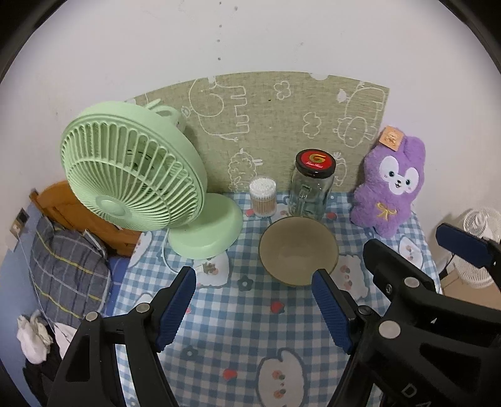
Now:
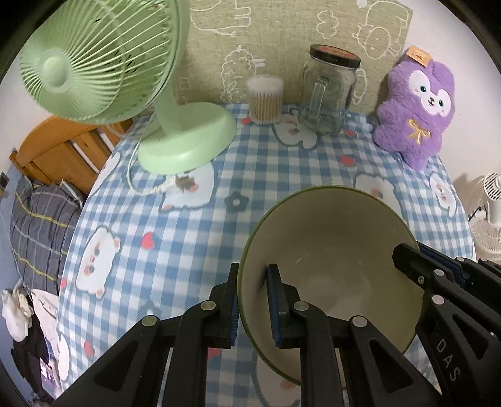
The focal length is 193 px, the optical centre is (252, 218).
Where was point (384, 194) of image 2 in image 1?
[352, 269]
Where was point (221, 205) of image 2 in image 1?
[235, 285]
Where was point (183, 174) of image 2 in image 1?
[207, 261]
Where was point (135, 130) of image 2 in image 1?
hidden
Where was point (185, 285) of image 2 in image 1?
[213, 336]
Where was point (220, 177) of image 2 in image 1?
[233, 264]
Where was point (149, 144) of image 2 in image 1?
[177, 232]
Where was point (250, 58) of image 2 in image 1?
[250, 159]
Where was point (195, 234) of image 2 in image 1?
[218, 304]
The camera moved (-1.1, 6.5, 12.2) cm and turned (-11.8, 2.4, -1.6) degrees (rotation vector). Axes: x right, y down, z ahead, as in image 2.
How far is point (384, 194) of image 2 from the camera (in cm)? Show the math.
Same point in image 1: (352, 269)
Lens distortion: too large to triangulate
Depth by eye ~ 22.3 cm
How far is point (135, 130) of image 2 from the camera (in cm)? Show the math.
Same point in image 1: hidden, so can't triangulate
Depth by eye ~ 31.7 cm
